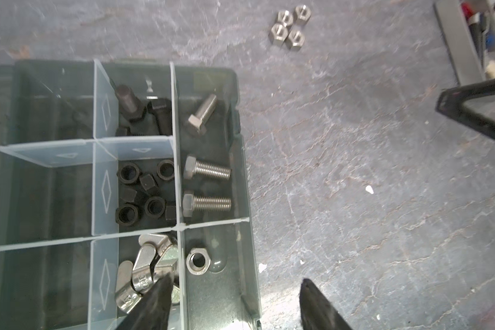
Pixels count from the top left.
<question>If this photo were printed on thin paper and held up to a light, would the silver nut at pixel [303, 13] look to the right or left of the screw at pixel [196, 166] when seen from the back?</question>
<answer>left</answer>
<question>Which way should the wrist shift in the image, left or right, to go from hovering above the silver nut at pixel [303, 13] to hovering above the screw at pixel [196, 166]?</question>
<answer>left</answer>
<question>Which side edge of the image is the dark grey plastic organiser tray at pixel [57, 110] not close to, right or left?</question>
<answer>right</answer>
